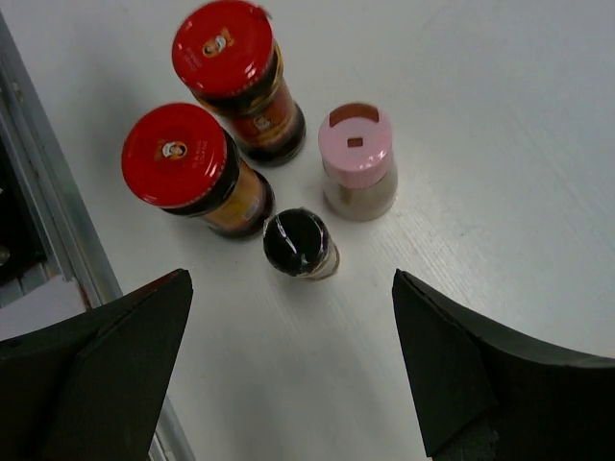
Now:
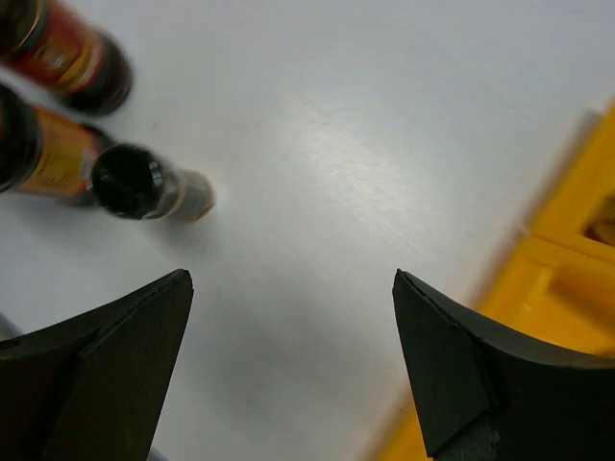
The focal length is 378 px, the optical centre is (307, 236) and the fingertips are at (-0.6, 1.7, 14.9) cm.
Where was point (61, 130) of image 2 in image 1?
[247, 178]
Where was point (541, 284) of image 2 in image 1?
out of view
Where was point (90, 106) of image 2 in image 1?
[265, 158]
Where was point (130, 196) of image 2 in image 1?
[293, 254]
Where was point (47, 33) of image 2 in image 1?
[268, 106]
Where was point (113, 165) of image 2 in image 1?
[289, 224]
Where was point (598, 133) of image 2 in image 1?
out of view
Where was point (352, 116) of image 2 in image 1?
[486, 235]
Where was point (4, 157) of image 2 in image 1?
[211, 194]
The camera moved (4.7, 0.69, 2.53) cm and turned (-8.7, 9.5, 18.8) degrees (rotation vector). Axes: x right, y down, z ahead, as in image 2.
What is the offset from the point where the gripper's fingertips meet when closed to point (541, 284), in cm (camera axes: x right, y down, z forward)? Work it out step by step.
Match in image 1: out of view, so can't triangulate
Depth by eye: about 24.9 cm
Right of the camera: about 15.6 cm
Down from the camera: about 3.2 cm
Offset = (right, down, depth) - fingertips = (15.6, 3.2, 24.9) - (-0.6, 1.7, 14.9) = (16.2, 1.5, 10.0) cm
Would the fingertips close on that exact spot? no
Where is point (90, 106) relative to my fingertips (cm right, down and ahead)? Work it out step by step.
Match in image 1: (265, 158)
Lens distortion: small
Corrected for the turn = (265, 158) rotated by (8.7, -9.5, -18.8) degrees = (163, 123)
Disparity in x = 163 - 90 = 73 px
Pixels from centre = 163 - 307 = -144 px
Depth = (focal length * move right - pixels from centre * move ahead) / disparity = (378 * 4.7 - (-144) * 2.53) / 73 = (1776.6 - (-364.32)) / 73 = 2140.92 / 73 = 29.3 cm
Right of the camera: about -17.1 cm
Down from the camera: about -10.2 cm
Offset = (right, down, depth) - fingertips = (-17.1, -10.2, 29.3) - (-0.6, 1.7, 14.9) = (-16.5, -11.9, 14.4) cm
Would the fingertips close on that exact spot? no
